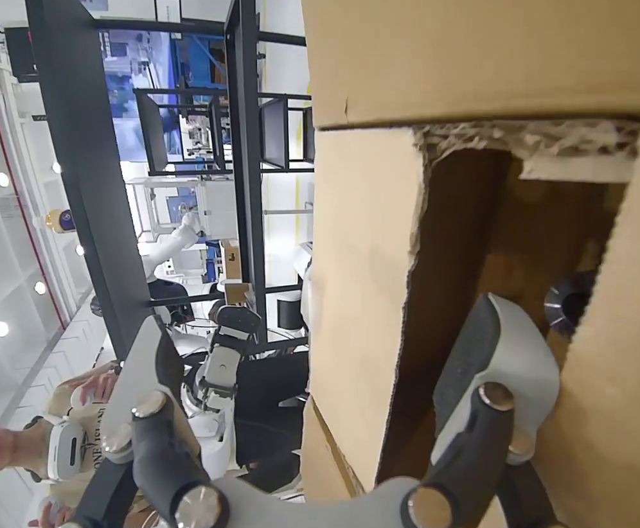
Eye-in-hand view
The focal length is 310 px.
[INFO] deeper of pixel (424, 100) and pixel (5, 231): pixel (5, 231)
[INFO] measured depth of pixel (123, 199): 80.0 centimetres
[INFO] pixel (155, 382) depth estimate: 8.6 centimetres
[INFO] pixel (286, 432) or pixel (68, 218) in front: pixel (68, 218)
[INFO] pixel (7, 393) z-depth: 345.0 centimetres
